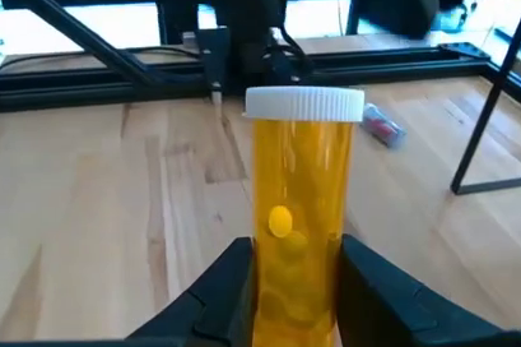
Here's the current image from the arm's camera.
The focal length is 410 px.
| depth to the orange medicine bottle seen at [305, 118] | 3.4 in |
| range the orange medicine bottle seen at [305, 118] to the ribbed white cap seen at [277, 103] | 0.3 in |
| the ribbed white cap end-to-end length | 1.0 in |
